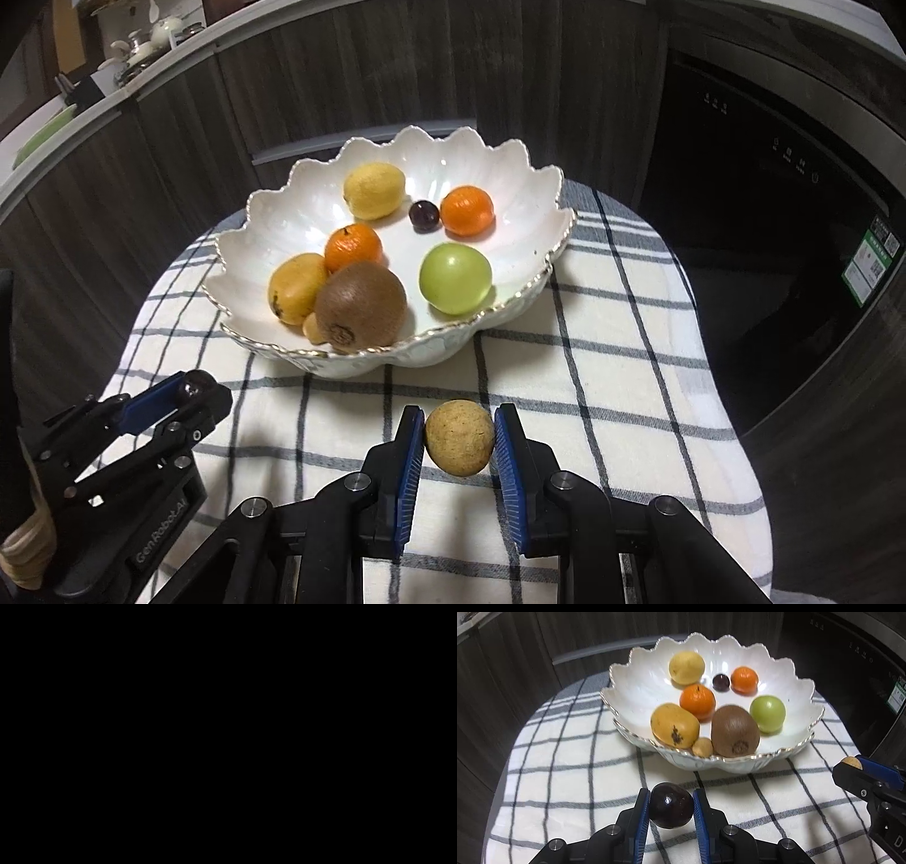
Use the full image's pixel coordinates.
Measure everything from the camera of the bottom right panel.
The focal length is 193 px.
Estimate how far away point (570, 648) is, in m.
0.641
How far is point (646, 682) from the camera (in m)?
0.292
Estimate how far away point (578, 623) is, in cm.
56.9
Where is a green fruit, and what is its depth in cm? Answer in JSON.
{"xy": [768, 714], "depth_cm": 20.8}
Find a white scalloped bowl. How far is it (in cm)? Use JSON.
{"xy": [636, 683], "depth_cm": 27.7}
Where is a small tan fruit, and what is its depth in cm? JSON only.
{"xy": [703, 748], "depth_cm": 20.1}
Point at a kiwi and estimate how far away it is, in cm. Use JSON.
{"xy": [735, 731], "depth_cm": 17.8}
